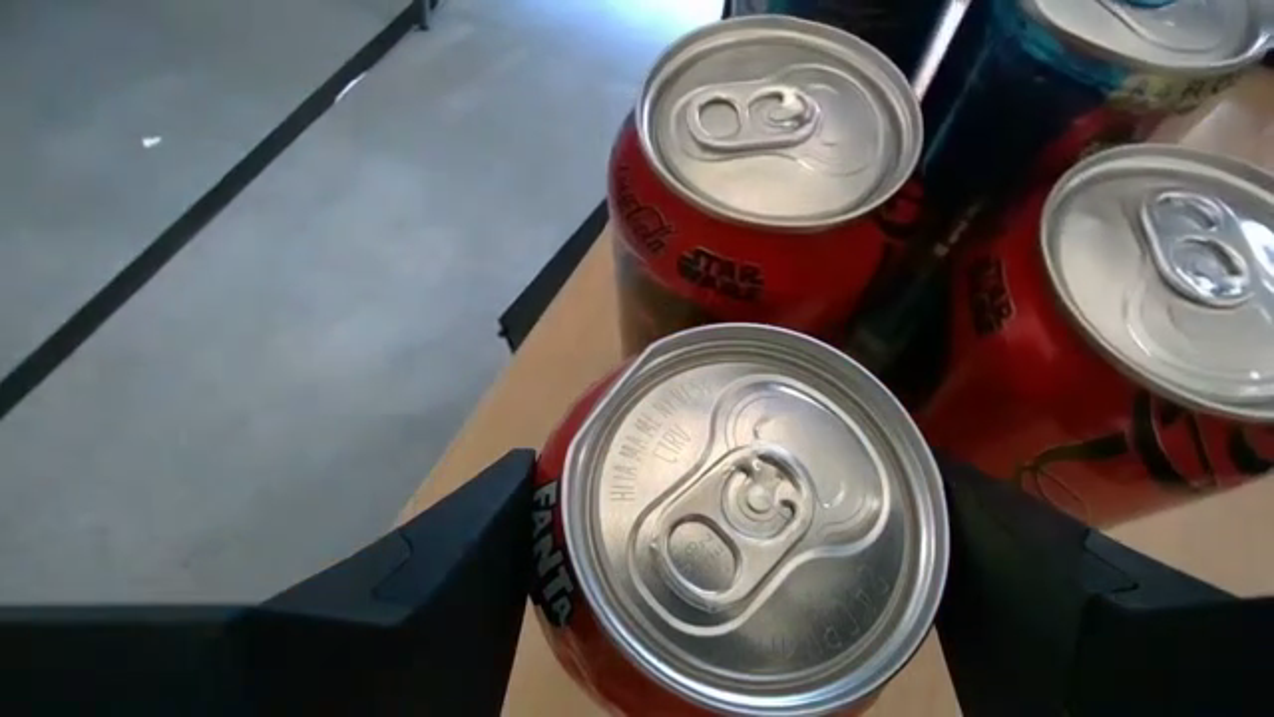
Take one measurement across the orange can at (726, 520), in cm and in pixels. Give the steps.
Real size ≈ 5.1 cm
Opposite edges: (554, 520), (948, 520)
Apparent size = 948 − 554 = 394 px
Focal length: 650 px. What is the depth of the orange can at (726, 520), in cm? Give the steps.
Distance from the camera = focal length × real size / apparent size = 650 × 5.1 / 394 = 8.4 cm
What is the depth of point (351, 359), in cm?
132.4
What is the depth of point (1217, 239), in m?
0.10
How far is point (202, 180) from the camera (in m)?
1.55
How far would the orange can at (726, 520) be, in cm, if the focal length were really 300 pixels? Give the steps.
Distance from the camera = focal length × real size / apparent size = 300 × 5.1 / 394 = 3.9 cm
